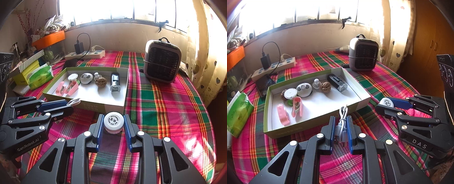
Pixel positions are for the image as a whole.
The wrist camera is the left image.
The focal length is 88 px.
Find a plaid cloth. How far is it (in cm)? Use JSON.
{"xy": [163, 107], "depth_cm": 19.1}
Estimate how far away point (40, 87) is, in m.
0.282
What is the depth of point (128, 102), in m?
0.214
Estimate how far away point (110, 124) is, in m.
0.105
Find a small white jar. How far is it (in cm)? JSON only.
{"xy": [113, 122], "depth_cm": 10.7}
